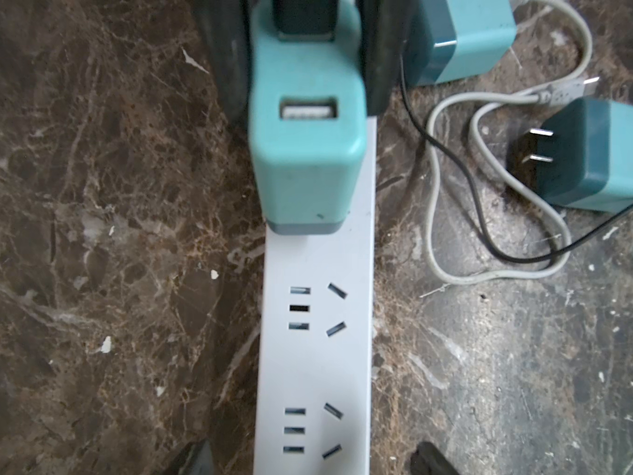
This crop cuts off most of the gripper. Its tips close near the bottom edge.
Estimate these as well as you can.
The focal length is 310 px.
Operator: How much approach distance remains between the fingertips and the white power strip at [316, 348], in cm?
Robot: 3.2 centimeters.
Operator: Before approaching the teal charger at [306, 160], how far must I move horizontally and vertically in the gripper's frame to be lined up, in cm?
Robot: Left 0.1 centimeters and up 7.9 centimeters.
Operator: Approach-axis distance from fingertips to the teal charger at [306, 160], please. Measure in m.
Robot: 0.008 meters.
